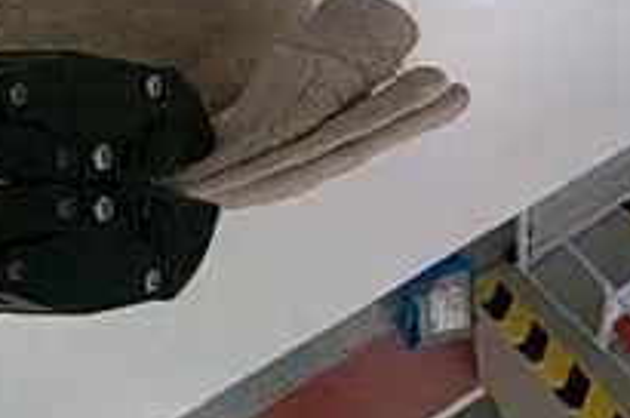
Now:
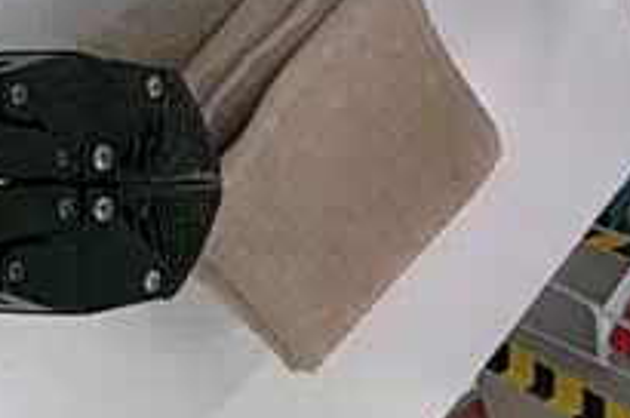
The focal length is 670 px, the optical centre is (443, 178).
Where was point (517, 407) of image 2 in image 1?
[503, 359]
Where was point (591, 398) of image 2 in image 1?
[578, 376]
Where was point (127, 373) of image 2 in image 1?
out of view
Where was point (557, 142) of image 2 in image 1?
[519, 65]
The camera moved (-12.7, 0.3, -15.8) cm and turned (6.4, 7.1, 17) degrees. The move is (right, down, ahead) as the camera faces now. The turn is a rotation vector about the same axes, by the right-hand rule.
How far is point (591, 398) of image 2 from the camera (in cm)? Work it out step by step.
In image 1: (578, 376)
Lens distortion: small
Corrected for the turn = (578, 376) rotated by (-6.4, -7.1, -17) degrees = (561, 416)
Disparity in x = 561 - 591 = -30 px
Pixels from centre = 561 - 443 = 118 px
Depth = (focal length · move right - pixels from centre · move ahead) / disparity = (670 · (-12.7) - 118 · (-15.8)) / (-30) = (-8509 - (-1864.4)) / (-30) = -6644.6 / (-30) = 221.5 cm
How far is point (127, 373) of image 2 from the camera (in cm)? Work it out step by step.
In image 1: out of view, so can't triangulate
Estimated depth ≈ 33.3 cm
